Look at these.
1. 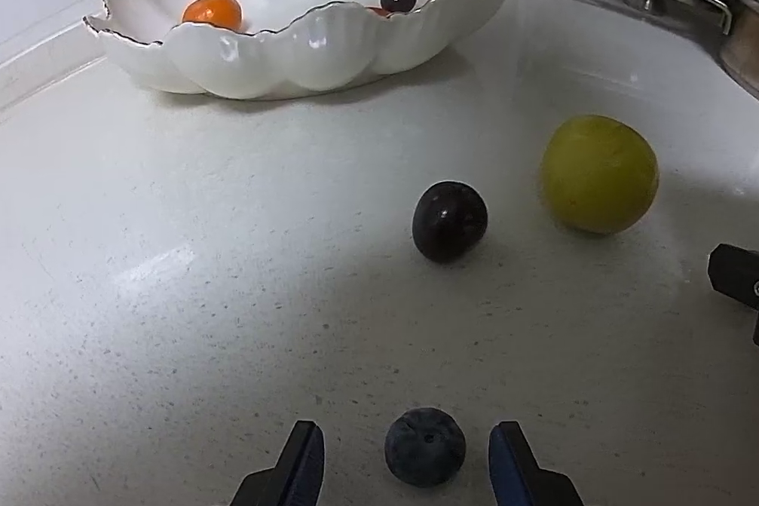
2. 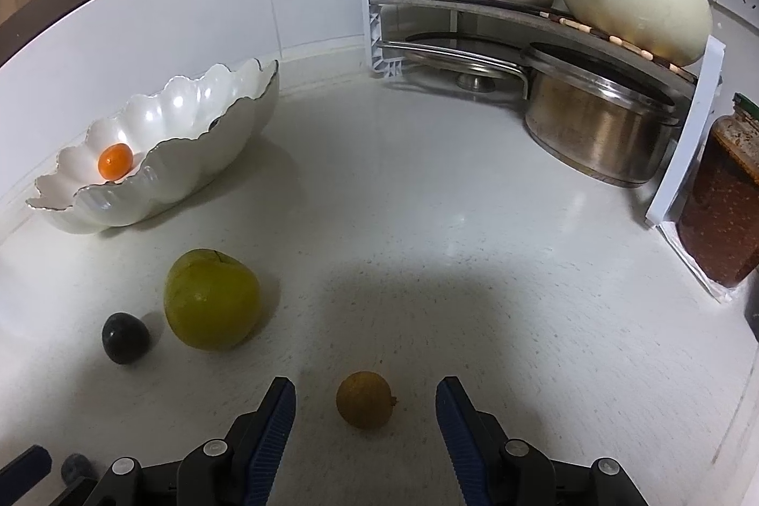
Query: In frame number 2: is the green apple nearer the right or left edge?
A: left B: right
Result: A
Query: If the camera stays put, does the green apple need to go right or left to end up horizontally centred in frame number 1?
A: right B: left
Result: B
